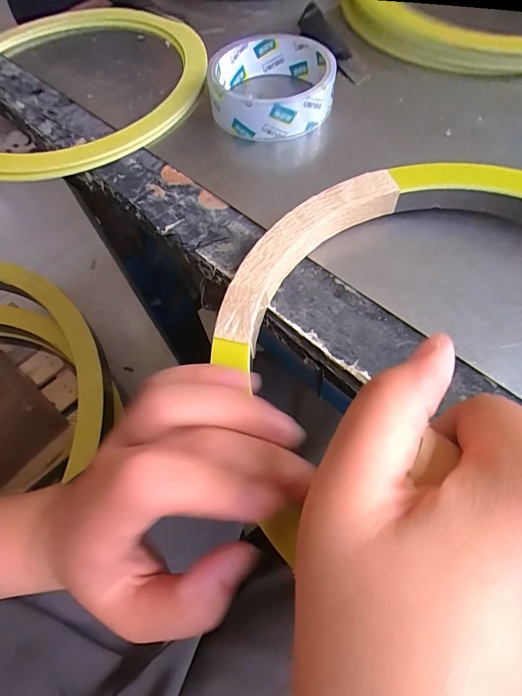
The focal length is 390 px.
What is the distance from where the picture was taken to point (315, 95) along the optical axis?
253 mm

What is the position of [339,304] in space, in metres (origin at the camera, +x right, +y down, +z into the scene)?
(0.041, -0.023, 0.201)

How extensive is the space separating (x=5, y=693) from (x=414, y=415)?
0.301 meters

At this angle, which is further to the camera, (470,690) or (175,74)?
(175,74)

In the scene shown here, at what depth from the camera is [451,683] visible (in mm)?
63

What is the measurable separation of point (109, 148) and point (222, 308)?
0.165m

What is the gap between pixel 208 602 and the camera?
0.139 meters

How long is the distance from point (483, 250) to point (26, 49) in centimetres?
38.9

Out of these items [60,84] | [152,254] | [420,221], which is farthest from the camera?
[152,254]

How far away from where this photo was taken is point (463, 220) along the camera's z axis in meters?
0.224

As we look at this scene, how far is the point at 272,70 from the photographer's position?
0.988 feet

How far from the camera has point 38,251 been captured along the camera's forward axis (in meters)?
1.249

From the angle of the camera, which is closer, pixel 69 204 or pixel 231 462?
pixel 231 462

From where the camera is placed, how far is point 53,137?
28.3cm

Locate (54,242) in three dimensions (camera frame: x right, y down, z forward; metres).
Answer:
(-0.625, -0.320, 1.174)

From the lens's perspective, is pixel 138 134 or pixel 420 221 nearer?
pixel 420 221

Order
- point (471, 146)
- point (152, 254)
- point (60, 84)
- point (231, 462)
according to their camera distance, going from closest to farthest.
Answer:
point (231, 462) → point (471, 146) → point (60, 84) → point (152, 254)

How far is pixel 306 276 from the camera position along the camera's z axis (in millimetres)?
212

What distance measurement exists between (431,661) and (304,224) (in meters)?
0.182

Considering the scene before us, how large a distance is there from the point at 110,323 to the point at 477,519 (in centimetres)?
139.1

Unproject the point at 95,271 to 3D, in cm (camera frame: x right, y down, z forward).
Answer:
(-49.7, -22.9, 116.4)

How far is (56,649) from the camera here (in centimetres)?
26.6

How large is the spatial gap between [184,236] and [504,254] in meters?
0.180
